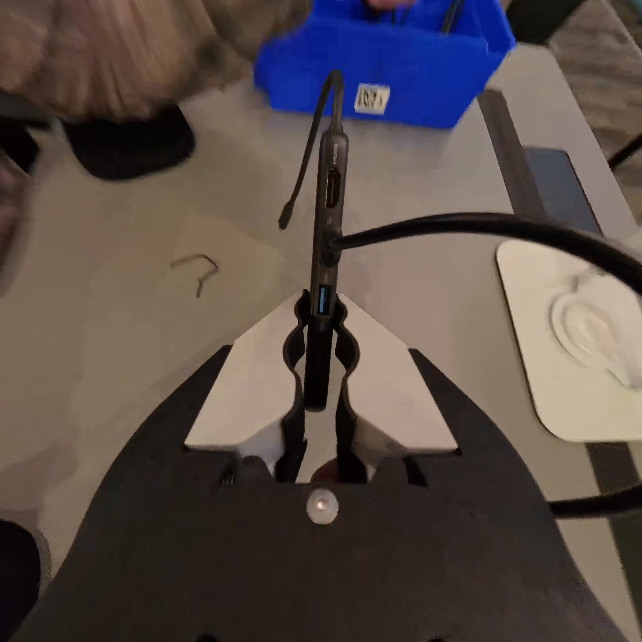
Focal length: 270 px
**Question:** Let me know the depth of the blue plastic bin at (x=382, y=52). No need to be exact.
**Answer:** 0.30 m

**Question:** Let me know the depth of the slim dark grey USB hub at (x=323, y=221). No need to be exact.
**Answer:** 0.11 m

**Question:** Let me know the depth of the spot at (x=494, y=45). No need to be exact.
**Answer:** 0.32 m

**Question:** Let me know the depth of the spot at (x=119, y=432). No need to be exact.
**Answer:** 0.22 m

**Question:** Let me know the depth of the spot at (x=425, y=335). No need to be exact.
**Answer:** 0.28 m

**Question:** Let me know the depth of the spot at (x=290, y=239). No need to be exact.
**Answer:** 0.30 m

